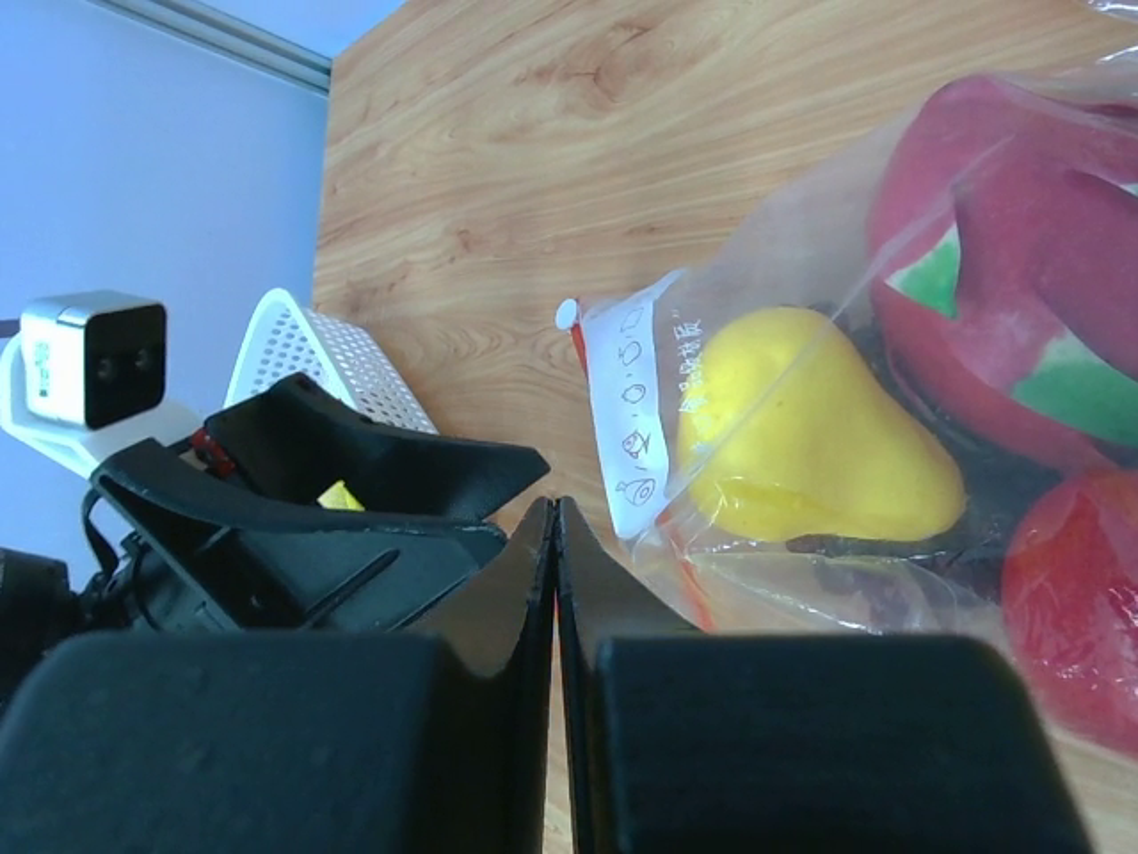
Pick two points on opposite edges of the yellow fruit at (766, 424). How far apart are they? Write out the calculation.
Actual span ≈ 6.5 cm
Endpoints: (680, 424), (920, 424)
Span in pixels = 920 - 680 = 240 px
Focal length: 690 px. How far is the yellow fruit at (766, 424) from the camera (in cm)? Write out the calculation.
Distance = focal length * actual span / span in pixels = 690 * 6.5 / 240 = 18.7 cm
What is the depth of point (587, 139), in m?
0.435
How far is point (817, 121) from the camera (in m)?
0.319
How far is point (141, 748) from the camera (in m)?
0.030
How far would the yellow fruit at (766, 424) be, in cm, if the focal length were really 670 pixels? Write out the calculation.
Distance = focal length * actual span / span in pixels = 670 * 6.5 / 240 = 18.1 cm
